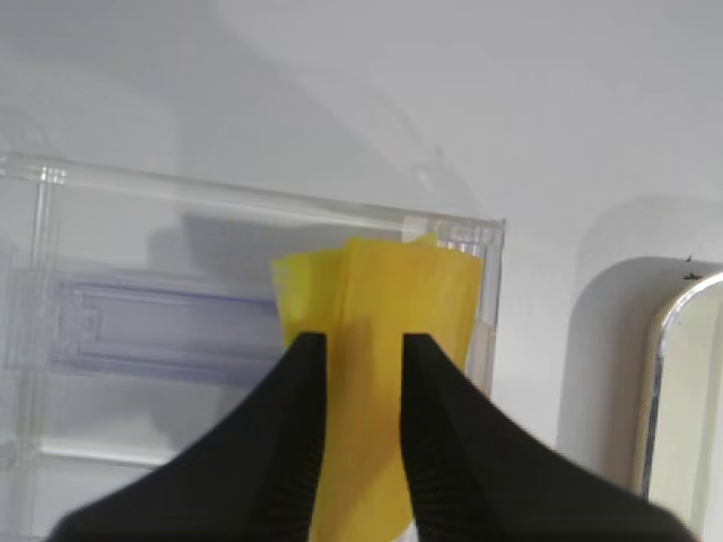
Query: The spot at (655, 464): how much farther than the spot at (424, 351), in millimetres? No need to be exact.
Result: How much farther the spot at (655, 464) is than the spot at (424, 351) from the camera: 101 millimeters.
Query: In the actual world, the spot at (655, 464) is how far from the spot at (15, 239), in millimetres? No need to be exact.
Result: The segment joining the spot at (655, 464) and the spot at (15, 239) has a length of 259 millimeters.
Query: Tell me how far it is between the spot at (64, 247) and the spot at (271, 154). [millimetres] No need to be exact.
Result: Measured in 3D, the distance from the spot at (64, 247) to the spot at (271, 154) is 89 millimeters.
